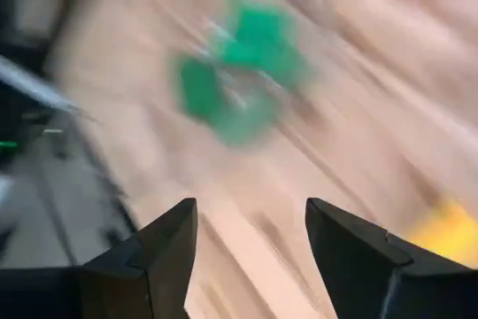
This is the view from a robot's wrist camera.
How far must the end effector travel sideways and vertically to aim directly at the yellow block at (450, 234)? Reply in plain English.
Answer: 0.144 m to the right and 0.063 m down in the gripper frame.
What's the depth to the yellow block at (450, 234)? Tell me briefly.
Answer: Approximately 0.199 m.
